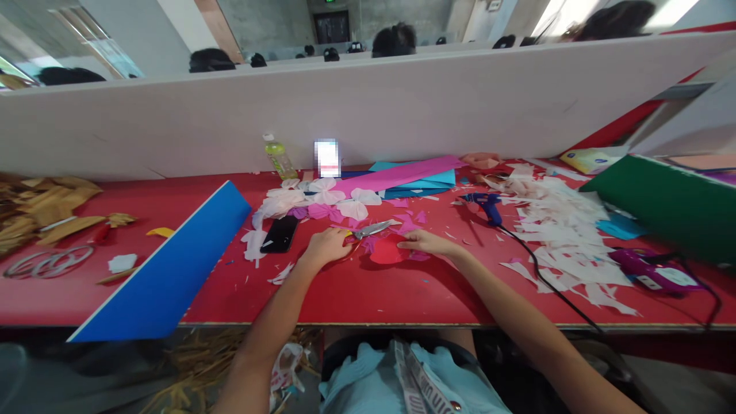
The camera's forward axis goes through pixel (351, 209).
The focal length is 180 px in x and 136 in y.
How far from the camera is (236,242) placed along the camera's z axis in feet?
1.576

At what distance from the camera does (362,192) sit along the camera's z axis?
0.573 meters

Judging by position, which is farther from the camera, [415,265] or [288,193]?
[288,193]

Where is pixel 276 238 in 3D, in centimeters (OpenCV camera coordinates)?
(-19.7, 10.3, 47.5)

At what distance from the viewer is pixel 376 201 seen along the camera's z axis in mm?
552

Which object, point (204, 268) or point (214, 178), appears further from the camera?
point (214, 178)

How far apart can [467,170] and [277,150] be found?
0.669m

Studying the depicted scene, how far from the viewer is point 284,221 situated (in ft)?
1.693

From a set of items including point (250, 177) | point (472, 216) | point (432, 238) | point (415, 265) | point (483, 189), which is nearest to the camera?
point (432, 238)

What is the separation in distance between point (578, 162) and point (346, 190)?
0.818 m

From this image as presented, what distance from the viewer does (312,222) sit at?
0.512 meters

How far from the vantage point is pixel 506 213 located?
0.496 m

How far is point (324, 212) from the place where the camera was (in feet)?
1.750

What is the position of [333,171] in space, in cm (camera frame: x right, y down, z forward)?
(-6.3, -18.0, 65.2)

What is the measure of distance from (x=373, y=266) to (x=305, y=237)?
0.197m

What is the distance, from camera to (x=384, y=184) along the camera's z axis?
59.2 centimetres

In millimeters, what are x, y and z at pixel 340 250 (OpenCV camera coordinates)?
(-21, 114, 379)

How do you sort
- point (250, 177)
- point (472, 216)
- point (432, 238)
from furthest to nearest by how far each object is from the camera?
1. point (250, 177)
2. point (472, 216)
3. point (432, 238)

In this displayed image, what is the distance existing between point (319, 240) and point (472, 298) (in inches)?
12.67

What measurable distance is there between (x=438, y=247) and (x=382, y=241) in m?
0.107

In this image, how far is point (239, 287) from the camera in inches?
15.33

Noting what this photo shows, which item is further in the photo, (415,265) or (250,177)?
(250,177)

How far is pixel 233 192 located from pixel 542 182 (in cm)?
85.9
